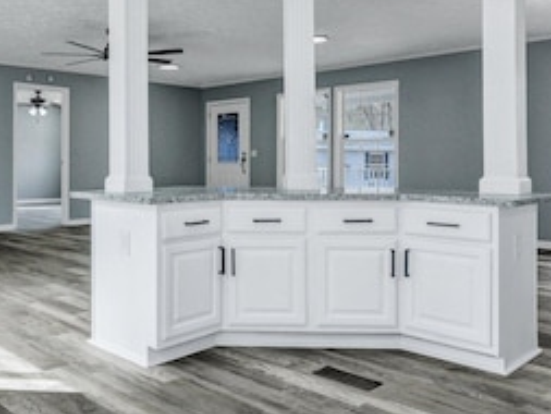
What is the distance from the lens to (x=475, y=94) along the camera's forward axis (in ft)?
26.1

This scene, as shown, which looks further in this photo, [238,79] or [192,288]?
[238,79]

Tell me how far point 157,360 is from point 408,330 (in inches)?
53.6

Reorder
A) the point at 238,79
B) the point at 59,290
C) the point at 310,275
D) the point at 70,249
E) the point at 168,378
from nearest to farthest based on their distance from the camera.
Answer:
the point at 168,378, the point at 310,275, the point at 59,290, the point at 70,249, the point at 238,79

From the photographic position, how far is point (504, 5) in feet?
11.1

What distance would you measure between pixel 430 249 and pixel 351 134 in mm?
5935

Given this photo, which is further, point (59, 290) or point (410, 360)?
point (59, 290)

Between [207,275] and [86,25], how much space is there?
148 inches

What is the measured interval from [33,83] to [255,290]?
6260 mm

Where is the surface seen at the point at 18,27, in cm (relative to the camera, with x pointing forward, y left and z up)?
(585, 265, 185)

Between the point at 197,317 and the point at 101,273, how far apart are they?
22.6 inches

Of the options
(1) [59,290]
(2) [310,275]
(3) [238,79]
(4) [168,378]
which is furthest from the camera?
(3) [238,79]

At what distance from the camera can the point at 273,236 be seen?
344cm

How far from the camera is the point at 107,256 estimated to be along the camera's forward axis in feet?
10.7

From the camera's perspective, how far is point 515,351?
342cm

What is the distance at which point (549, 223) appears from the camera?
7.69 meters

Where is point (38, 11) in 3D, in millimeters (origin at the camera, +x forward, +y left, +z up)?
(5312, 2212, 1818)

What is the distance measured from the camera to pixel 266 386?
2.91 meters

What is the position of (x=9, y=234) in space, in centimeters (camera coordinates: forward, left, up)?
(766, 352, -37)

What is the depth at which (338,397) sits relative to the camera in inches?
112

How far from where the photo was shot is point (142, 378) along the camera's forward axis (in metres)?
2.93

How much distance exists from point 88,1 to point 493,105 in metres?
3.42
